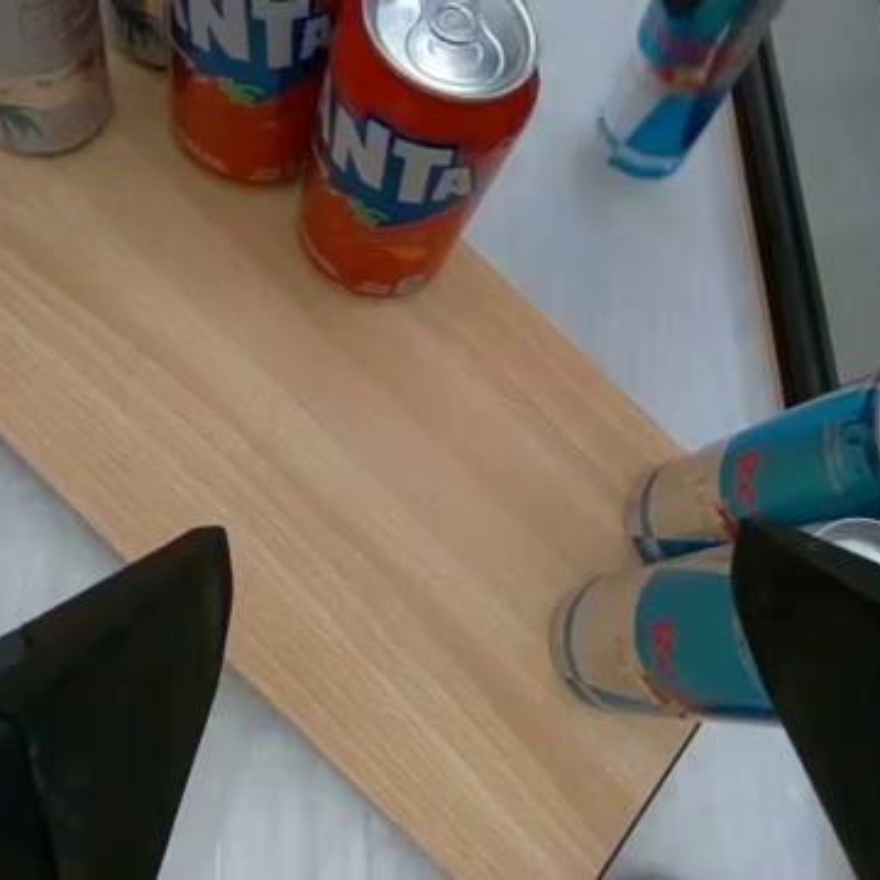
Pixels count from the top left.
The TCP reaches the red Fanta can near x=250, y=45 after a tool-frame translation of 61 mm to the left, 85 mm up and 188 mm forward.
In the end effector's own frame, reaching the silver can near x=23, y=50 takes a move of 138 mm to the left, 84 mm up and 196 mm forward.
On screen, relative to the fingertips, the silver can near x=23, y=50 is higher.
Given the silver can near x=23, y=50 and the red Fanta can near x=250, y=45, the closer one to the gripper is the red Fanta can.
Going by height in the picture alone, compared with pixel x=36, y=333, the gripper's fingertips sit lower.
